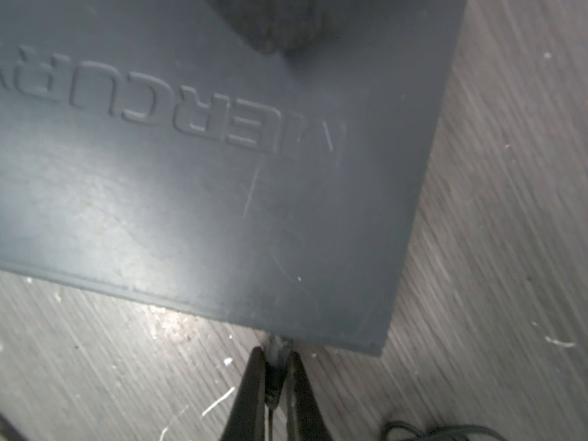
Estimate the distance between the camera and the switch at (215, 191).
1: 2.9 inches
2: 4.6 inches
Answer: 1
What's the length of the vector from the plug at (276, 355) to the switch at (215, 191)?
1: 0.5 inches
2: 2.2 inches
3: 1.1 inches
4: 4.5 inches
Answer: 2
If I'm looking through this camera, how far away is the surface at (379, 204)?
1: 0.9 inches
2: 1.6 inches
3: 3.0 inches
Answer: 3
the depth at the surface at (280, 71)?
1: 1.4 inches
2: 2.8 inches
3: 5.9 inches
Answer: 2
